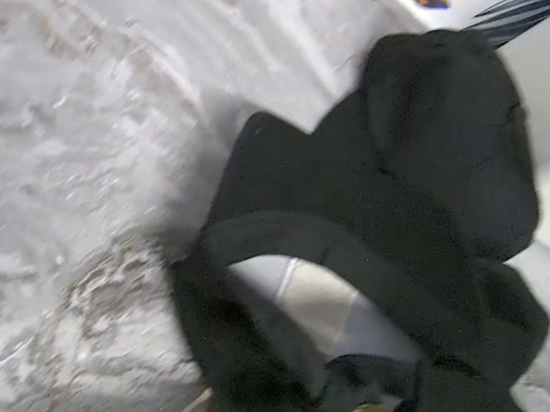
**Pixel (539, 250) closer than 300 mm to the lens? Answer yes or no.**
No.

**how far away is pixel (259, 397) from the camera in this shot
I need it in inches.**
10.4 in.

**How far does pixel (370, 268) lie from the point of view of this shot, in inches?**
13.4 in.

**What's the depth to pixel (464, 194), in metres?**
0.412 m.

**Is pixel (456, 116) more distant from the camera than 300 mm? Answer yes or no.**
Yes.

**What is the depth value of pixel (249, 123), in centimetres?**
34.0 cm.

